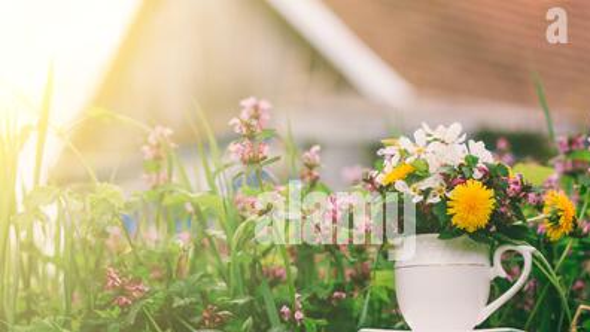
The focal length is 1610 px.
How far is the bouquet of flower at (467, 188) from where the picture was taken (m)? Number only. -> 1.46
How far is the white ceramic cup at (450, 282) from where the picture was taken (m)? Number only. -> 1.43
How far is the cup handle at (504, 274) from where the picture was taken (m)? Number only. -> 1.45
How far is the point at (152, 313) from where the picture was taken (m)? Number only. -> 1.57
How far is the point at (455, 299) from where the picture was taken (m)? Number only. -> 1.43
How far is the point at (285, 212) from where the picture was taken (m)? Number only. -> 1.58
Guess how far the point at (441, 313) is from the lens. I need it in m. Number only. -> 1.43
